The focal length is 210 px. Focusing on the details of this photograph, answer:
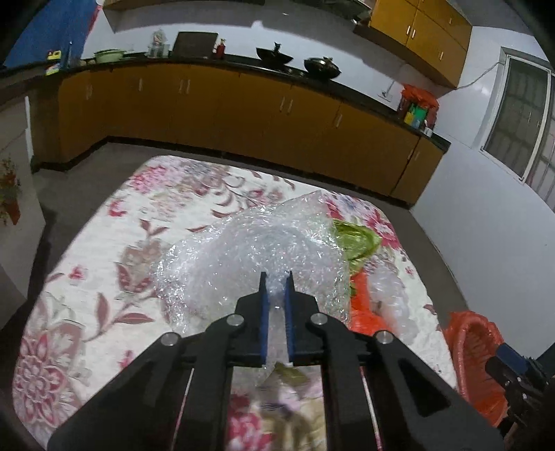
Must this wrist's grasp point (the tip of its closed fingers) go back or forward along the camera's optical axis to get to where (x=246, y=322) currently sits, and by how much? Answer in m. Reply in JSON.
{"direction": "back", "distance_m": 0.047}

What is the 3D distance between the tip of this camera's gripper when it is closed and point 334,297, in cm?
4.7

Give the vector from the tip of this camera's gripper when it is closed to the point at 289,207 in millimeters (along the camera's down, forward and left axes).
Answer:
(-52, 66, -12)

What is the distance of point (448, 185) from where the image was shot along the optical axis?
1443 mm

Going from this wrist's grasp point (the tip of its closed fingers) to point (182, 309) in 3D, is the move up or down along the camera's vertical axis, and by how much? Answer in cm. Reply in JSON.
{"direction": "down", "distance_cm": 2.9}

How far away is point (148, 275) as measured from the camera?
19.9cm

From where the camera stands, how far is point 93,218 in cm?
22.3

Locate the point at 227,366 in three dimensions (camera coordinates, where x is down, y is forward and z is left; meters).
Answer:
(0.048, 0.060, 0.017)

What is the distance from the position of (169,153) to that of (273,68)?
3.404 ft

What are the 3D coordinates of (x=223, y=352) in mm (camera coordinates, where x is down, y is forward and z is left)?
(43, 62, 18)

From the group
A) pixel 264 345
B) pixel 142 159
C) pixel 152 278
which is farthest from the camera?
pixel 142 159

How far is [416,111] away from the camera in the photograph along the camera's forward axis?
1.56 meters

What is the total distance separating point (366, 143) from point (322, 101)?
1.627 feet

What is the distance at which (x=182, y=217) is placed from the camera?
0.924ft

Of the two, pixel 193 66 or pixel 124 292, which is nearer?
pixel 124 292

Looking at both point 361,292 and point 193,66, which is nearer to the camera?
point 361,292

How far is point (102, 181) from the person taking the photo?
39.43 inches

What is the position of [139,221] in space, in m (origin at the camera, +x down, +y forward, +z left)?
(-0.007, 0.250, 0.187)

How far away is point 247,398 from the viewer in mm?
135

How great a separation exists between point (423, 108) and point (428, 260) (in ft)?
4.88

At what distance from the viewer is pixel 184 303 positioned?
145 millimetres

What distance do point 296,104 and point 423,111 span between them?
1.37 m

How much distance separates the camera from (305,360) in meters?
0.07

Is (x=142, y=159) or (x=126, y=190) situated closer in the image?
(x=126, y=190)

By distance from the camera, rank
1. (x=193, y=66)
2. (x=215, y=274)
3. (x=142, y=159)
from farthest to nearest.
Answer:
(x=142, y=159) → (x=193, y=66) → (x=215, y=274)

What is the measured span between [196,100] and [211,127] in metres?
0.25

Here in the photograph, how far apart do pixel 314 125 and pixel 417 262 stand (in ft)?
4.11
